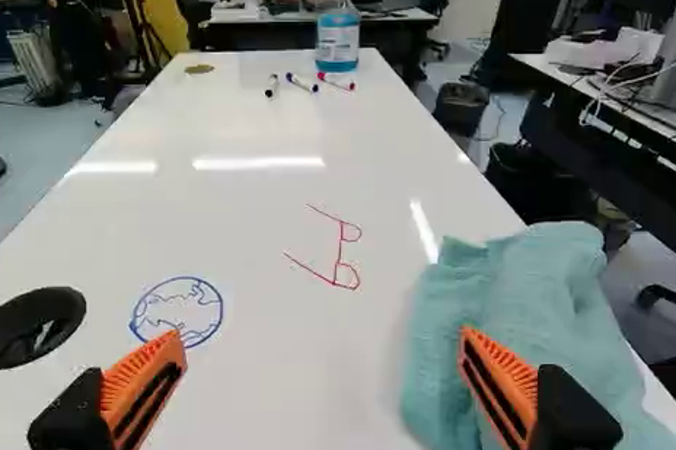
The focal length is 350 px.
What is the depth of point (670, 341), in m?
1.21
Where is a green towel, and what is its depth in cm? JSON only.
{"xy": [529, 290], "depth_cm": 25.0}
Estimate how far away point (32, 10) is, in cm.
342.4
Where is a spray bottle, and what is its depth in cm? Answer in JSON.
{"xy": [338, 22], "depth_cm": 81.1}
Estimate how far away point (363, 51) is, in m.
1.06
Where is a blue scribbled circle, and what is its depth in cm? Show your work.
Location: (185, 305)
Endpoints: (135, 304), (222, 316)
Apparent span = sqrt((222 - 135)**2 + (316 - 304)**2) = 88 px
Physical span ~ 8.2 cm
Depth = focal length * physical span / apparent span = 350 * 8.2 / 88 = 32.6 cm
